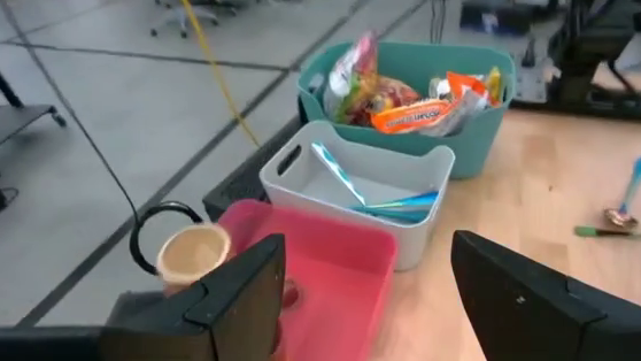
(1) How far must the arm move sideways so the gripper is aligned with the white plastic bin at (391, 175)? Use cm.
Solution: 6.6 centimeters right.
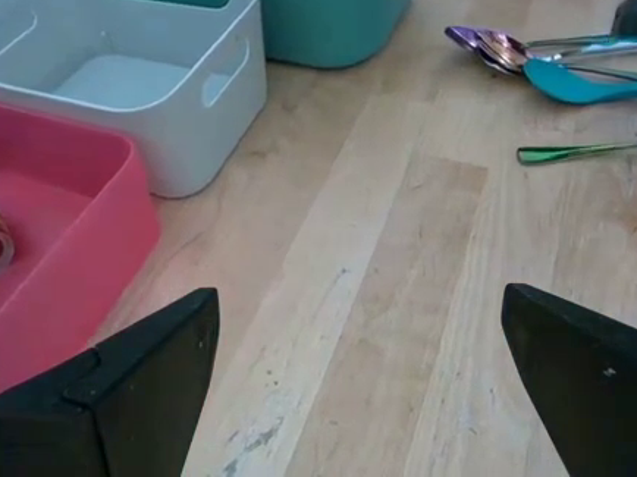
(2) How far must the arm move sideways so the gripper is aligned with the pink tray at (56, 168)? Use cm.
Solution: 17.4 centimeters left.
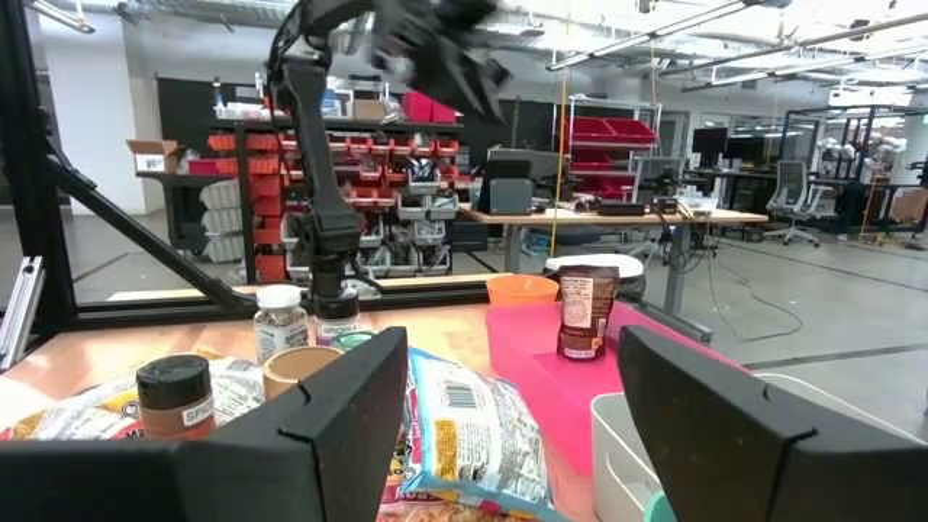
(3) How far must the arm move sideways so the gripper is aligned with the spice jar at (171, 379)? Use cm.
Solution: 21.1 centimeters left.
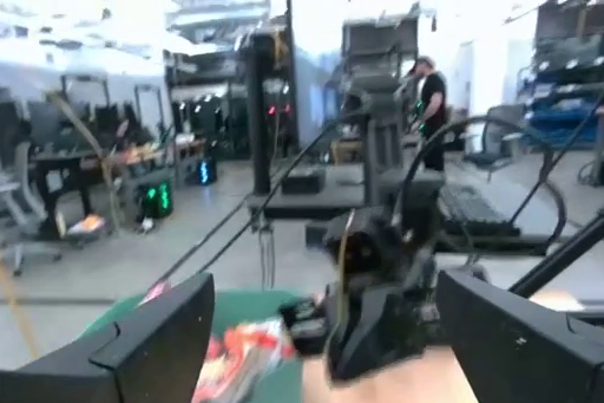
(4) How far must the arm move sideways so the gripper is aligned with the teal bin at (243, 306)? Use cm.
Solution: 7.3 centimeters left.
